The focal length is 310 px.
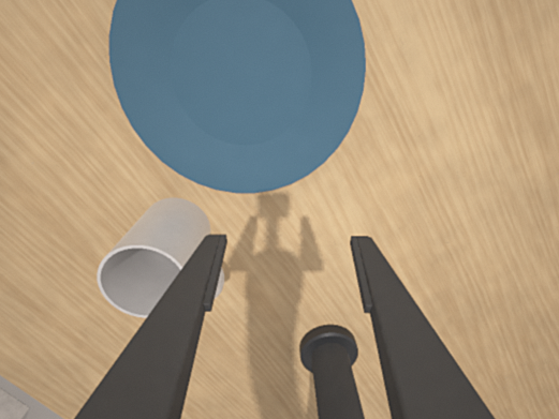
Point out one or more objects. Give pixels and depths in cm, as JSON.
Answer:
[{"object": "mug", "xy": [149, 269], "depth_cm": 38.3}, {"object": "plate", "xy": [237, 61], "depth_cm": 32.8}]

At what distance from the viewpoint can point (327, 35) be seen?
0.313m

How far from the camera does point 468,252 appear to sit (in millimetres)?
435

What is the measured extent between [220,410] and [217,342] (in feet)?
0.518

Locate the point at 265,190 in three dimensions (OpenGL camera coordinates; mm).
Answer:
(-16, 23, -373)

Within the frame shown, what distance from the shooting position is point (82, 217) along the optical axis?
40.3 centimetres

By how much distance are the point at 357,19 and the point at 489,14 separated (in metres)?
0.144

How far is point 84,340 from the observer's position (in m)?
0.486

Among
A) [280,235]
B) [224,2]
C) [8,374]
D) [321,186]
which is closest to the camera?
[224,2]

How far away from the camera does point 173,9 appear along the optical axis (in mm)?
305

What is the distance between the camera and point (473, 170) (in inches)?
15.16

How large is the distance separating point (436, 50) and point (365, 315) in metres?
0.366

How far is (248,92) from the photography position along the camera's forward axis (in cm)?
34.1

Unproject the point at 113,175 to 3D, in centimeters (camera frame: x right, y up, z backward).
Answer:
(-19.7, 4.1, -38.1)

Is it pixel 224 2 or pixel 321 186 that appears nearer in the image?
pixel 224 2

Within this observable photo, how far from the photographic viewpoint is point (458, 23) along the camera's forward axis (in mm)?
318

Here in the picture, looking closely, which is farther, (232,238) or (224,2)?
(232,238)

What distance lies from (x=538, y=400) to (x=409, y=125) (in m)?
0.587
